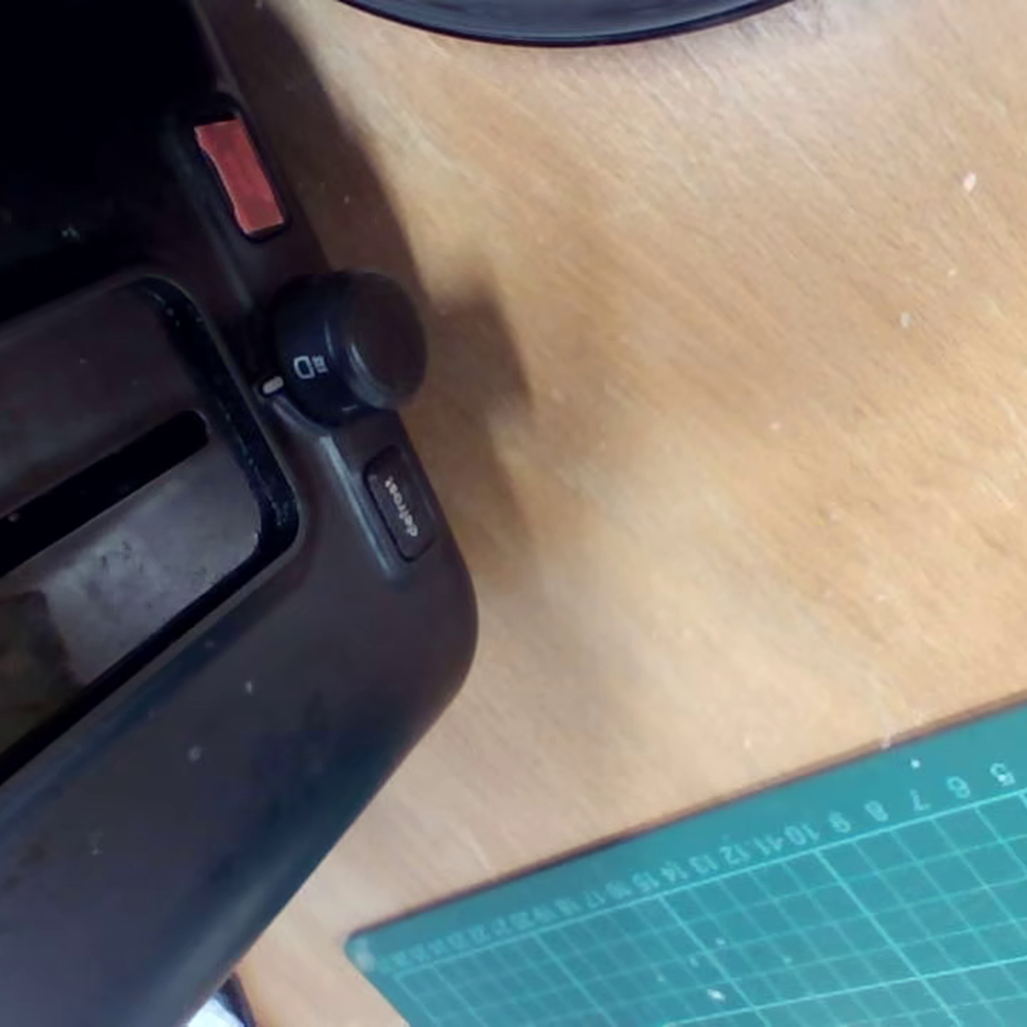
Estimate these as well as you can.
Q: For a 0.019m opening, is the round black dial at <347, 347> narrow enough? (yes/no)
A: No
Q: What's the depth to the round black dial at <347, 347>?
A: 25.0cm
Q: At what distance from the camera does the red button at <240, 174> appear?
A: 26.2cm
